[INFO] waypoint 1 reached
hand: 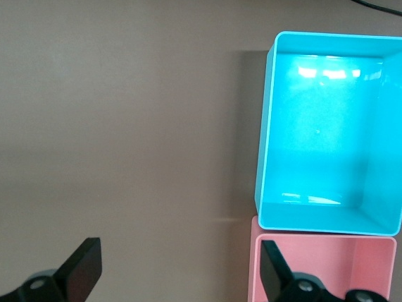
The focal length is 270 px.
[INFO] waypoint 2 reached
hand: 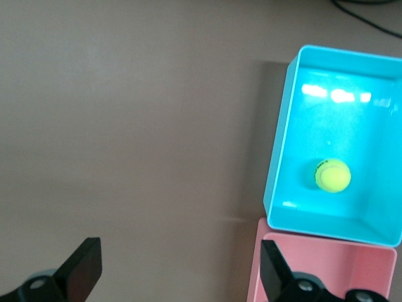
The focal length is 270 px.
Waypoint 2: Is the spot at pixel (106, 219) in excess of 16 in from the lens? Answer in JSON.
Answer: {"answer": true}
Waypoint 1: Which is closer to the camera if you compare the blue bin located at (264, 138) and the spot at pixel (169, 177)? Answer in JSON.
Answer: {"answer": "blue bin located at (264, 138)"}
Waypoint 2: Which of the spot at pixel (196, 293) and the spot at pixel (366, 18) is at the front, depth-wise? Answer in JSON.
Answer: {"answer": "spot at pixel (366, 18)"}
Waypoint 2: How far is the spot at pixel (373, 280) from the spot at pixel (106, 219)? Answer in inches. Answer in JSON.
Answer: {"answer_in": 22.0}
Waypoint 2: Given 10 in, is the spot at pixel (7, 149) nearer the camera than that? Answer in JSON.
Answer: {"answer": false}
